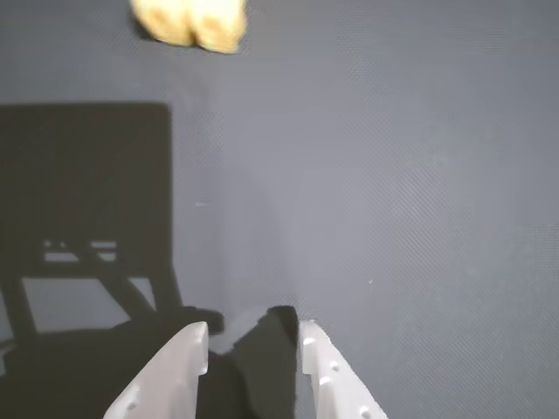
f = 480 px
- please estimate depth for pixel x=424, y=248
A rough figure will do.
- 13 centimetres
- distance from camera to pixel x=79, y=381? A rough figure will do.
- 12 centimetres
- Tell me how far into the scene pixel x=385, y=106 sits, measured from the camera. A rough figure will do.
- 13 centimetres
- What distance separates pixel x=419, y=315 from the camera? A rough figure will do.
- 13 centimetres
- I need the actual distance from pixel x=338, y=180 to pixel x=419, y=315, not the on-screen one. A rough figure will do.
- 4 centimetres
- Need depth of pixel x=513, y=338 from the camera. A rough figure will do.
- 13 centimetres
